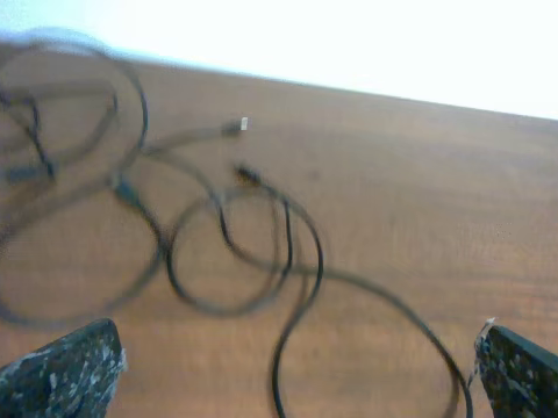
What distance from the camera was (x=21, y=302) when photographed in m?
0.24

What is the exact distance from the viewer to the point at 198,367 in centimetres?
22.0

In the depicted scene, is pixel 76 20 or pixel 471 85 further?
pixel 471 85

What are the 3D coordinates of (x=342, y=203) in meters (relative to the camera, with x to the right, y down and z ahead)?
(0.060, -0.005, 0.353)

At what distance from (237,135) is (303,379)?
27.8 centimetres

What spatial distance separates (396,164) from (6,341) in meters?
0.37

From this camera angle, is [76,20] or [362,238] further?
[76,20]

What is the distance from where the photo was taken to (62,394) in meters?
0.08

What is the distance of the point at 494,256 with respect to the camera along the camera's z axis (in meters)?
0.33

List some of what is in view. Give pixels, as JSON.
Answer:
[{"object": "cables", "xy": [284, 232]}]

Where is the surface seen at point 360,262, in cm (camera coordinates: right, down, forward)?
(6.6, 4.3, 29.8)

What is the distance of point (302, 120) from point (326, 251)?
0.734 feet

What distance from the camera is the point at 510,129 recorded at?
1.815ft

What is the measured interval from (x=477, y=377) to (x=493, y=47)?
513 millimetres

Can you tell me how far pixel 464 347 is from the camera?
249 mm

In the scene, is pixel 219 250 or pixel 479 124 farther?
pixel 479 124

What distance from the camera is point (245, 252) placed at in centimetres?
29.2

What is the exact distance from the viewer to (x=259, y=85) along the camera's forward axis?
535mm
